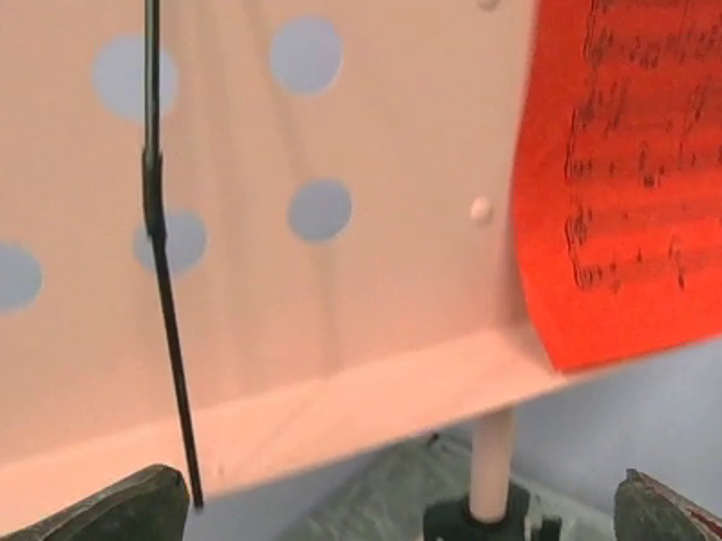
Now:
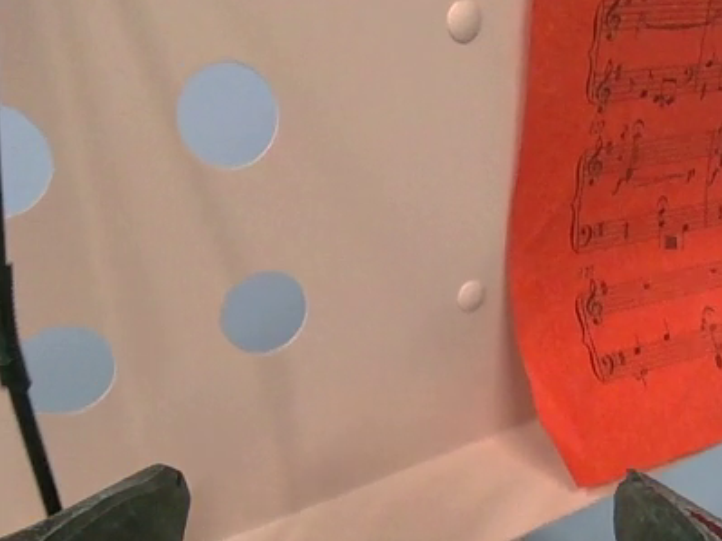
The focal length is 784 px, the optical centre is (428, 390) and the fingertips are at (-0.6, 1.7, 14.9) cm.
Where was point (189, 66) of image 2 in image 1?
[280, 18]
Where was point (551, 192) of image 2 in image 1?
[549, 132]
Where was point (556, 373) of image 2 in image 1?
[545, 280]
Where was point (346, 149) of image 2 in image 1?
[391, 87]
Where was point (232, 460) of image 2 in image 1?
[285, 327]
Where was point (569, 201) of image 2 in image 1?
[564, 140]
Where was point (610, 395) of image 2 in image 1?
[588, 302]
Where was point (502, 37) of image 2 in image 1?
[517, 5]
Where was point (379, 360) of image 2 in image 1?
[404, 257]
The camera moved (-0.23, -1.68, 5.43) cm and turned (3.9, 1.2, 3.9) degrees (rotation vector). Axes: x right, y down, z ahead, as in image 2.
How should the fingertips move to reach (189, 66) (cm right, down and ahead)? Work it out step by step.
Same point in image 1: (280, 18)
Lens distortion: small
Without the rotation = (280, 18) rotated by (-3.9, -1.2, -3.9) degrees = (245, 91)
Parallax in x = 245 - 189 = 56 px
Pixels from centre = 245 - 428 = -183 px
Depth = (focal length * move right - pixels from centre * move ahead) / parallax = (784 * (-0.23) - (-183) * 5.43) / 56 = (-180.32 - (-993.69)) / 56 = 813.37 / 56 = 14.5 cm
Right of the camera = (x - centre x) * depth / focal length = (189 - 428) * 14.5 / 784 = -4.4 cm
Down from the camera = (y - centre y) * depth / focal length = (66 - 390) * 14.5 / 784 = -6.0 cm
From the fingertips = (right, down, depth) - fingertips = (-4.4, -6.0, 14.5) - (-0.6, 1.7, 14.9) = (-3.8, -7.7, -0.4) cm
Would the fingertips close on that exact spot? no
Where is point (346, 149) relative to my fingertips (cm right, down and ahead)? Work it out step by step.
Same point in image 1: (391, 87)
Lens distortion: small, but the shift is too small to rely on once the turn is undone
Estimated depth ~ 16.4 cm
Right of the camera = (x - centre x) * depth / focal length = (346 - 428) * 16.4 / 784 = -1.7 cm
Down from the camera = (y - centre y) * depth / focal length = (149 - 390) * 16.4 / 784 = -5.0 cm
From the fingertips = (right, down, depth) - fingertips = (-1.7, -5.0, 16.4) - (-0.6, 1.7, 14.9) = (-1.1, -6.7, 1.5) cm
Would the fingertips close on that exact spot? no
